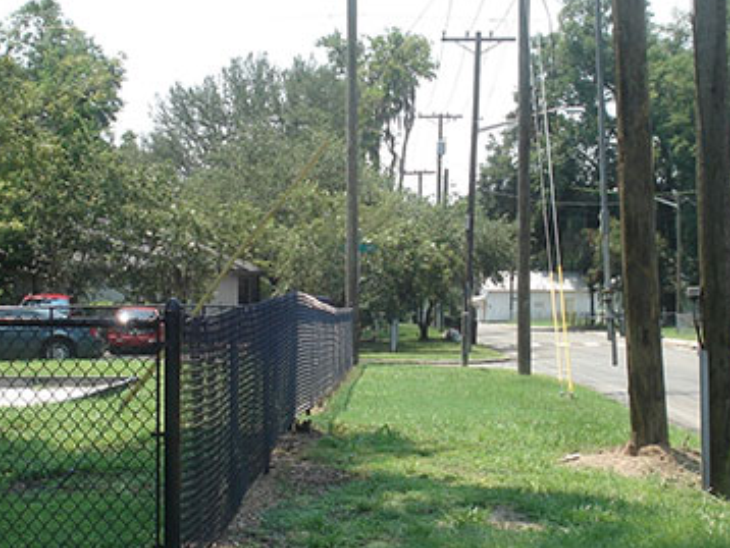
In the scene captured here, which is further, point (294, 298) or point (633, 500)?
point (294, 298)

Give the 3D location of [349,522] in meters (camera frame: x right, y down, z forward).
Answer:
(-0.10, 1.63, 8.40)

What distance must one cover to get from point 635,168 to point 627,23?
1.35 m

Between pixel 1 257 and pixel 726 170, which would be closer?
pixel 726 170

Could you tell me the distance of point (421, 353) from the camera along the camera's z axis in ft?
149

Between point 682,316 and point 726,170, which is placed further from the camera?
point 682,316

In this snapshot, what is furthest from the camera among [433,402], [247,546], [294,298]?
[433,402]

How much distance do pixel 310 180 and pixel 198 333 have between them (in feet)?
158

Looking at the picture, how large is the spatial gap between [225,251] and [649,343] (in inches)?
1170

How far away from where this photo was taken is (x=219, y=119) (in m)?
77.7

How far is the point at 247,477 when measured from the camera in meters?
8.96

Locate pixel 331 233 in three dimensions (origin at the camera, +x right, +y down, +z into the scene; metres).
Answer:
(-1.15, -1.39, 43.41)

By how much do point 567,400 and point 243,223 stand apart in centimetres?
2282

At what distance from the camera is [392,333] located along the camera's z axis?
46591 mm

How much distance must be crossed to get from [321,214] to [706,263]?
35541 millimetres

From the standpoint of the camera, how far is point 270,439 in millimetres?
10737

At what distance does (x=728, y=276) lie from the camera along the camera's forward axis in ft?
34.9

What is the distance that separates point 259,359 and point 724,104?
4.25 m

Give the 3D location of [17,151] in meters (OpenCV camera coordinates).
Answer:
(-9.29, -3.27, 33.87)

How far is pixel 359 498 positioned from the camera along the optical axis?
30.7ft

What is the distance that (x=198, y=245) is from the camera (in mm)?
39873

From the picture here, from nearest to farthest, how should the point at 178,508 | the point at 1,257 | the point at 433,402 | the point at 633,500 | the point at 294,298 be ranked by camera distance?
the point at 178,508, the point at 633,500, the point at 294,298, the point at 433,402, the point at 1,257

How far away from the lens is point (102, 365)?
987 centimetres
